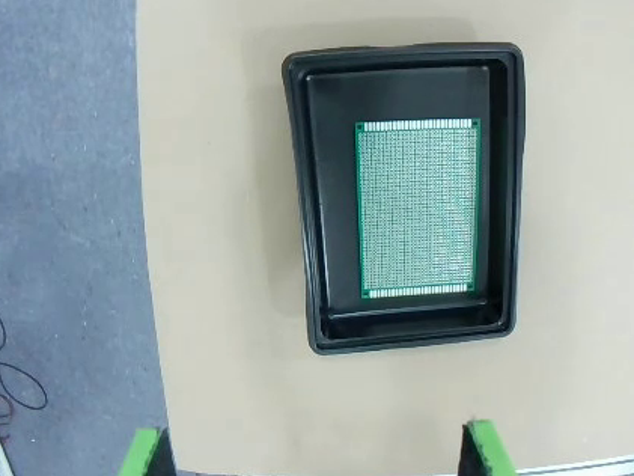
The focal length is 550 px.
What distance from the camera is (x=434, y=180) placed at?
34.4cm

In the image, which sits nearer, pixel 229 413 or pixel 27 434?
pixel 229 413

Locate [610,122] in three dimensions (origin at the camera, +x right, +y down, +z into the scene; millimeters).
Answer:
(202, -82, 331)

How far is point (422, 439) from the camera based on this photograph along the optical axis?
1.371 ft

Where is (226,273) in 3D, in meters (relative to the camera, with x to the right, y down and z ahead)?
(-0.062, 0.024, 0.368)

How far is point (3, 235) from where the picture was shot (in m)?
1.30

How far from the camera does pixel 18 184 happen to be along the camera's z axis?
4.121 feet

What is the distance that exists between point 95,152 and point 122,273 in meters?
0.32

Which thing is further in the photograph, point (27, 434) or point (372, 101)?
point (27, 434)

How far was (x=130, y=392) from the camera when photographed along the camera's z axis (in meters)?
1.47

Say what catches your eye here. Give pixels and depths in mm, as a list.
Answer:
- tray (304, 204): 314 mm

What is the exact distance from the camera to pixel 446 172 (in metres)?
0.34

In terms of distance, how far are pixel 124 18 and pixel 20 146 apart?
1.383ft

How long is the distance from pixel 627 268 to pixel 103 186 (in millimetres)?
1186

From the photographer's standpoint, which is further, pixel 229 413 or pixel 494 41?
pixel 229 413

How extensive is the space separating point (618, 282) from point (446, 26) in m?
0.23

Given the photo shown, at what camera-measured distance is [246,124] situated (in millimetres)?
334

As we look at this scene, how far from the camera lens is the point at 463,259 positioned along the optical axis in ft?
1.19
